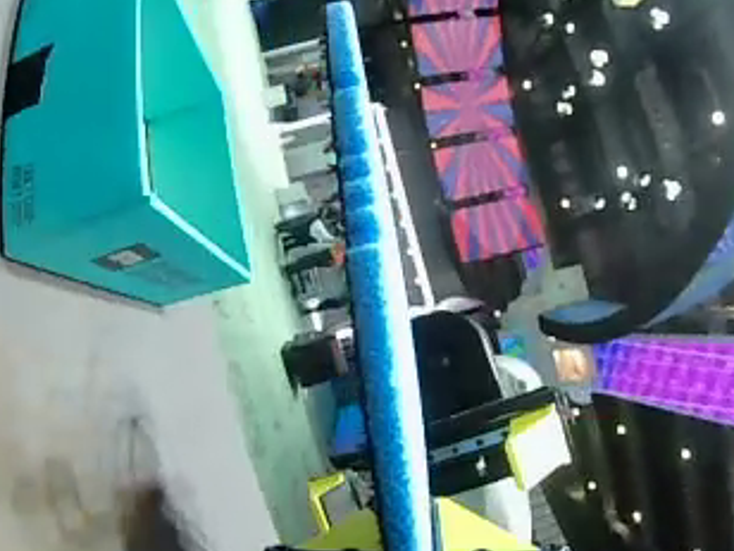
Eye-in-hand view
is point [394, 487] behind point [637, 516] depth-wise -> Nope.
From the camera, how far is point [594, 15]? Report lengths in m. Answer in a sentence. -> The depth is 5.08 m.
Relative to the camera, is point [728, 485] nearer than point [494, 296]? -> Yep.
Which of these is closer to the viewer: point [117, 351] or point [53, 77]? Answer in a sentence. -> Point [53, 77] is nearer the lens.
Distance from point [637, 516] to point [53, 77]? Report lengths in m. Answer in a sentence. -> I'd say 7.85 m.
Tell me how far it is between point [117, 351] and point [494, 296]. Report lengths in m. Tell me briefly. -> Roughly 6.70 m in a straight line.
